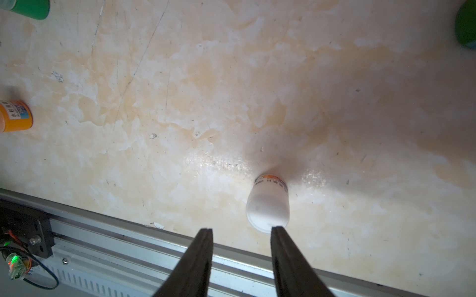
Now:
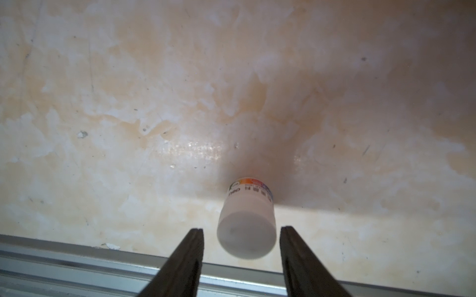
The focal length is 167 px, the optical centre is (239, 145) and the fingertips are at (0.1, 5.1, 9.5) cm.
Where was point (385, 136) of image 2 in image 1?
[378, 148]
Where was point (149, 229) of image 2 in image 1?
[188, 212]
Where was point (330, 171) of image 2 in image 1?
[335, 173]
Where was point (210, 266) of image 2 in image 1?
[233, 251]
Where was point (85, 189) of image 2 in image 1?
[147, 177]
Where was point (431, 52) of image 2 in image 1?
[409, 87]
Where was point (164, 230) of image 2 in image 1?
[200, 214]
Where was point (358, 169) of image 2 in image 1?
[358, 173]
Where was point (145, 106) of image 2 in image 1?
[199, 118]
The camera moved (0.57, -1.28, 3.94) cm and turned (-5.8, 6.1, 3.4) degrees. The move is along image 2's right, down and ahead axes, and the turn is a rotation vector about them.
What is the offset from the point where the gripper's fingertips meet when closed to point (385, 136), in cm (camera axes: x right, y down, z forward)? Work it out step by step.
Match in image 1: (378, 148)
Lens distortion: small
Corrected for the turn = (378, 148) rotated by (5.8, -6.1, -3.4) degrees = (350, 124)
Shift in x = 350 - 385 = -35 px
Pixels from centre = 350 - 239 = 111 px
Depth = (focal length · move right - pixels from centre · move ahead) / shift = (167 · 0.57 - 111 · 3.94) / (-35) = (95.19 - 437.34) / (-35) = -342.15 / (-35) = 9.8 cm
Right of the camera = (x - centre x) · depth / focal length = (385 - 239) · 9.8 / 167 = 8.6 cm
Down from the camera = (y - centre y) · depth / focal length = (136 - 145) · 9.8 / 167 = -0.5 cm
Offset = (right, down, depth) - fingertips = (8.6, -0.5, 9.8) - (0.1, 5.1, 9.5) = (8.5, -5.6, 0.3) cm
Between the fingers? no
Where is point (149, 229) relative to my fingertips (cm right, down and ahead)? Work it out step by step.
Match in image 1: (188, 212)
Lens distortion: small
Corrected for the turn = (188, 212) rotated by (5.8, -6.1, -3.4) degrees = (174, 199)
Shift in y = 199 - 229 = -30 px
Pixels from centre = 199 - 145 = 54 px
Depth = (focal length · move down - pixels from centre · move ahead) / shift = (167 · (-1.28) - 54 · 3.94) / (-30) = (-213.76 - 212.76) / (-30) = -426.52 / (-30) = 14.2 cm
Right of the camera ≈ -7.7 cm
Down from the camera ≈ 6.6 cm
Offset = (right, down, depth) - fingertips = (-7.7, 6.6, 14.2) - (0.1, 5.1, 9.5) = (-7.8, 1.5, 4.7) cm
Between the fingers? no
